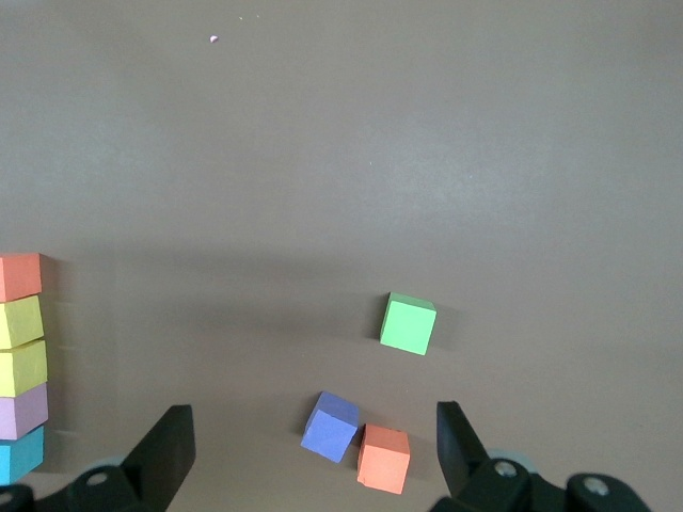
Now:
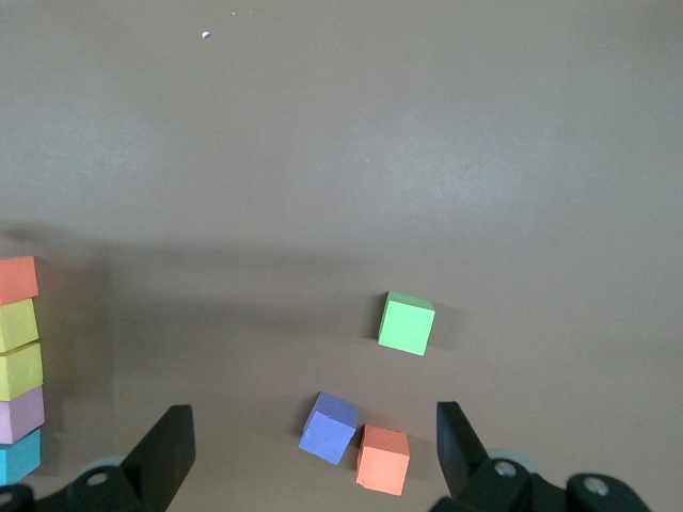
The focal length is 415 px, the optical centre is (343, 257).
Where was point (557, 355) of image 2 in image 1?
[556, 357]
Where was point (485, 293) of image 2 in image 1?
[485, 295]
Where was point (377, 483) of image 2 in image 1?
[378, 482]
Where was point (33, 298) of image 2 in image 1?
[38, 295]
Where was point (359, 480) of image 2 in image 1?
[360, 479]
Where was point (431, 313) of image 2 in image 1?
[433, 313]
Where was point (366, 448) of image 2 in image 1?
[367, 447]
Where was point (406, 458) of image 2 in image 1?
[406, 457]
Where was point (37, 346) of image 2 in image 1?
[43, 343]
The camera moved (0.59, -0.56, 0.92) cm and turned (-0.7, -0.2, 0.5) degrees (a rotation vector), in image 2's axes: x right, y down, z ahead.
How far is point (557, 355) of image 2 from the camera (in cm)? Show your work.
In image 1: (556, 357)
Lens distortion: small
Without the rotation = (556, 357) rotated by (0.7, 0.2, -0.5) degrees = (558, 350)
Shift in y = 350 - 355 = -5 px, too small to triangulate
Estimated depth ≈ 57.4 cm
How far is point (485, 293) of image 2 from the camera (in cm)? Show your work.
In image 1: (485, 295)
Lens distortion: small
Without the rotation = (485, 295) rotated by (0.7, 0.2, -0.5) degrees = (487, 289)
Shift in y = 289 - 293 = -4 px, too small to triangulate
Estimated depth ≈ 56.8 cm
